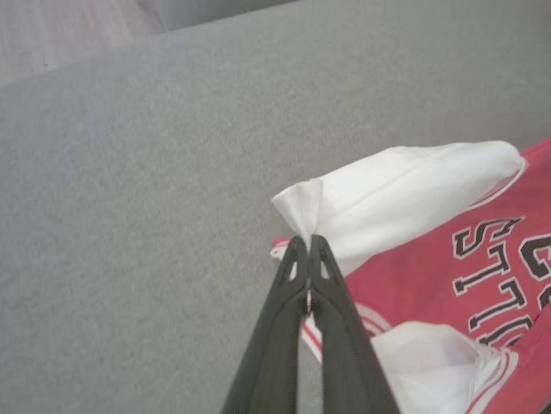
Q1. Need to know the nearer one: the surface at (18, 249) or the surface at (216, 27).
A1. The surface at (18, 249)

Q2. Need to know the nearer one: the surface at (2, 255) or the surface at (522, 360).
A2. The surface at (522, 360)

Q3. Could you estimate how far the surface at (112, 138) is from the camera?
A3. About 0.251 m

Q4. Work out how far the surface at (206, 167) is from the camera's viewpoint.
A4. About 0.239 m

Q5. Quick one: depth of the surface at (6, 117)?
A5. About 0.264 m

